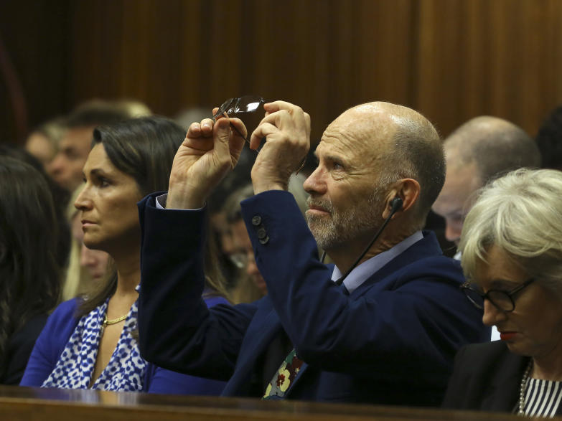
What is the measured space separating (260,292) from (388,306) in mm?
2755

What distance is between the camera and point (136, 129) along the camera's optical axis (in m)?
5.18

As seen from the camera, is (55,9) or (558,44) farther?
(55,9)

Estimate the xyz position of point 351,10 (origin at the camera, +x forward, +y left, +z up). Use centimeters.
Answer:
(966, -33, 94)

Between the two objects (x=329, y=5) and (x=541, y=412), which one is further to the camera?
(x=329, y=5)

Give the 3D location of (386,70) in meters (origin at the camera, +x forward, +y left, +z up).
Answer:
(9.41, -0.48, 0.64)

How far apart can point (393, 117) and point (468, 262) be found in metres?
0.67

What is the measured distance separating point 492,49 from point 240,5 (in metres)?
1.97

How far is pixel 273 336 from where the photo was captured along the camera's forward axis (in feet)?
13.5

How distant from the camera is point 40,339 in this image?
5.14m

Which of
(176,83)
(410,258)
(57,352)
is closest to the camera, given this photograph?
(410,258)

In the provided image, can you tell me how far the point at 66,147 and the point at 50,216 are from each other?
10.5 ft

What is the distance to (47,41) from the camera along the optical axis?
37.8 ft

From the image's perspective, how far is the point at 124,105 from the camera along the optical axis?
914 centimetres

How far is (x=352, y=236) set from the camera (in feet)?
13.0

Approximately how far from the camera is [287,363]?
4.06m

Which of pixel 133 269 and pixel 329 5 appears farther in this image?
pixel 329 5

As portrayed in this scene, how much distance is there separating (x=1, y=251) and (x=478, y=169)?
1641 mm

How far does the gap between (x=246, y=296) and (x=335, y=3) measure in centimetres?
357

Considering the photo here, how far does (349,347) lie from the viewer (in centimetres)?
353

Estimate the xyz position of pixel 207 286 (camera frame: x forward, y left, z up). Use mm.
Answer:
(5104, 181, -188)

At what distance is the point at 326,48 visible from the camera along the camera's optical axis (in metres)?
9.81

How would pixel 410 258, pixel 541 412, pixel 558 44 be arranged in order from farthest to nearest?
pixel 558 44, pixel 410 258, pixel 541 412
